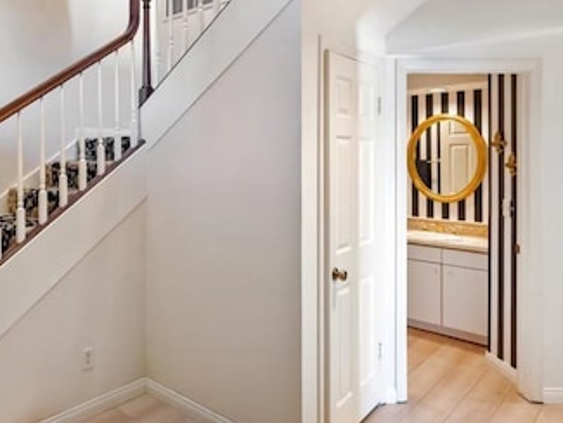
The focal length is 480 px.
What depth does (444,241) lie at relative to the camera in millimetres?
4326

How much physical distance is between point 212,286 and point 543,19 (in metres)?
2.15

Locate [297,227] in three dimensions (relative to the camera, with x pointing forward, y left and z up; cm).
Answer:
(230, -5, -7)

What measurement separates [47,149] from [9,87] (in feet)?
1.73

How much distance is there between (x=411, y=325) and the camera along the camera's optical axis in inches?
180

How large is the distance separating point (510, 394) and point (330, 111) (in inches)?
87.6

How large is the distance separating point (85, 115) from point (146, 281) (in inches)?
58.2

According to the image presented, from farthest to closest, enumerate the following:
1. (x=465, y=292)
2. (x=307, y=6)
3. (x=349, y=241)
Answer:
(x=465, y=292)
(x=349, y=241)
(x=307, y=6)

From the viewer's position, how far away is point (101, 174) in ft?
8.59

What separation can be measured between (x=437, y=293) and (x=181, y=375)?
2373mm

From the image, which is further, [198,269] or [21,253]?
[198,269]

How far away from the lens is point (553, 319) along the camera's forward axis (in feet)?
11.0

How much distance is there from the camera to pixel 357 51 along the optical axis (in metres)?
2.70

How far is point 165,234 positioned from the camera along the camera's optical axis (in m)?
2.82

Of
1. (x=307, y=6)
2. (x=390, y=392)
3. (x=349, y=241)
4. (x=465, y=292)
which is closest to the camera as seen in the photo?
(x=307, y=6)

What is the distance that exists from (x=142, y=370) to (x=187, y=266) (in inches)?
31.6

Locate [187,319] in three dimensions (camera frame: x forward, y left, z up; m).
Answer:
(2.77, 0.56, -0.61)

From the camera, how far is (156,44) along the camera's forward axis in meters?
3.05

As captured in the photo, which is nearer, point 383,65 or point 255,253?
point 255,253

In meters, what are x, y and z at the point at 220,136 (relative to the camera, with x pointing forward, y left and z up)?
(2.52, 0.34, 0.41)

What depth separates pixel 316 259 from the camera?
2.41 metres

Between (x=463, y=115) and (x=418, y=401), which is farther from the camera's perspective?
(x=463, y=115)

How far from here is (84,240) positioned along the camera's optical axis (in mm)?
2522
